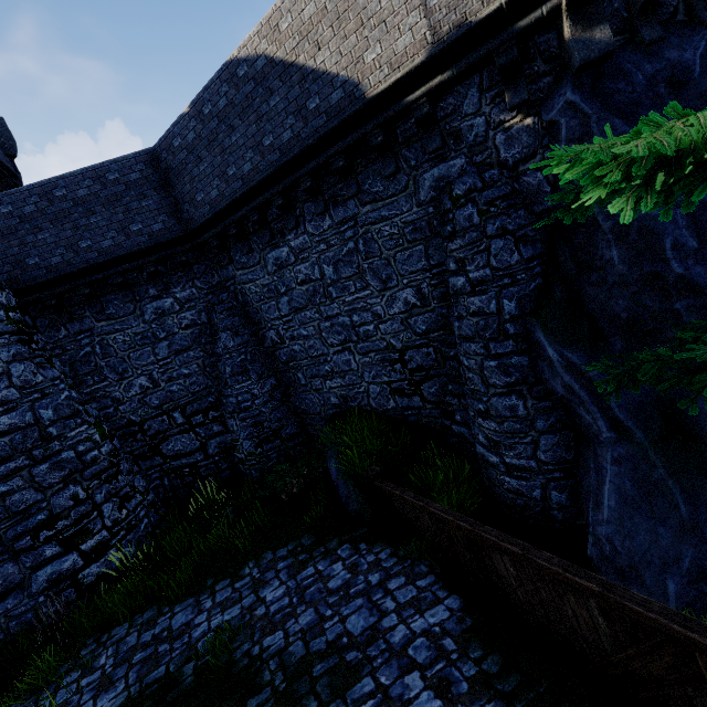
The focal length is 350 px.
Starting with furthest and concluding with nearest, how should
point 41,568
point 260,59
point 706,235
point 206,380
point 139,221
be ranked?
point 206,380 → point 139,221 → point 41,568 → point 260,59 → point 706,235

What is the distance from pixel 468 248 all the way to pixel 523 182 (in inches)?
55.6

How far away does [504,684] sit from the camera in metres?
3.76

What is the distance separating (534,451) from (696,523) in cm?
218

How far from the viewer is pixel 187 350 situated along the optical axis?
11828 millimetres

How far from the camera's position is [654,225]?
4723mm

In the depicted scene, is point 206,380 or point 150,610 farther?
point 206,380

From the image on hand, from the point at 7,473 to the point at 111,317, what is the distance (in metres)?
5.04

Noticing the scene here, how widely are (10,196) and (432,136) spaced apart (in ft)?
38.2

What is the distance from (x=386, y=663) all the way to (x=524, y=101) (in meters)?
8.43

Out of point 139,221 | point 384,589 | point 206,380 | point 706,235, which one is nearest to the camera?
point 706,235

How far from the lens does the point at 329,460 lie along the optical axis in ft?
31.8

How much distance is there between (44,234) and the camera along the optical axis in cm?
1024

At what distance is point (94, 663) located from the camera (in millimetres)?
6539

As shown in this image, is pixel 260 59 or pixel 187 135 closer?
pixel 260 59

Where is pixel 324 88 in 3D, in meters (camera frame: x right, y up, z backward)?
(-0.58, 5.29, -7.06)

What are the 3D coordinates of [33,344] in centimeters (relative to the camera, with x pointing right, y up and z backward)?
(-836, 25, -924)

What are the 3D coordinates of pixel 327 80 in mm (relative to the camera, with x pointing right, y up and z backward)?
(-511, 5387, -6965)

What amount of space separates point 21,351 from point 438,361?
1035 cm

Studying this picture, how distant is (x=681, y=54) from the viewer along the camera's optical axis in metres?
5.14

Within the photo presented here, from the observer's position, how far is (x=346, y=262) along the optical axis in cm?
881

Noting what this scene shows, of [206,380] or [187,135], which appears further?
[206,380]

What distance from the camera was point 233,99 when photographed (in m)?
8.29
